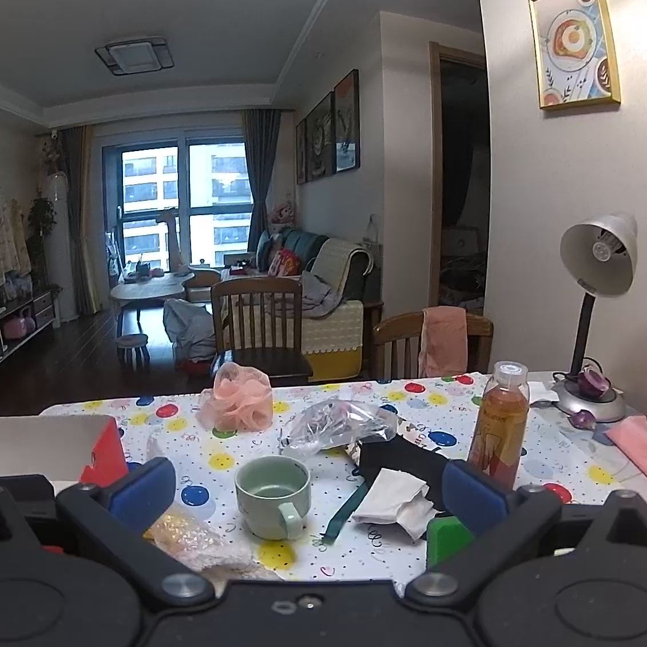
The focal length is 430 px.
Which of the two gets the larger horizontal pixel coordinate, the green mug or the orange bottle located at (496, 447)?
The orange bottle
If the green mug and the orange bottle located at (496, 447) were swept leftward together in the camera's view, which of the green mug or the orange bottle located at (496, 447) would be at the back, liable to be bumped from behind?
The orange bottle
